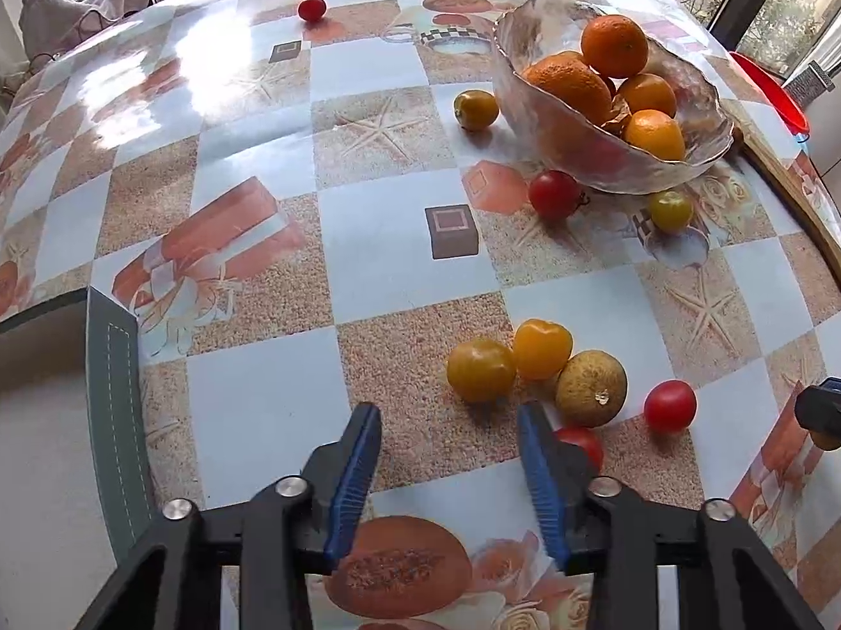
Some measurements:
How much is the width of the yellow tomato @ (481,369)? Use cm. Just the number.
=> 2.3
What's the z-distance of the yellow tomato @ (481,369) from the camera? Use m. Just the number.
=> 0.126
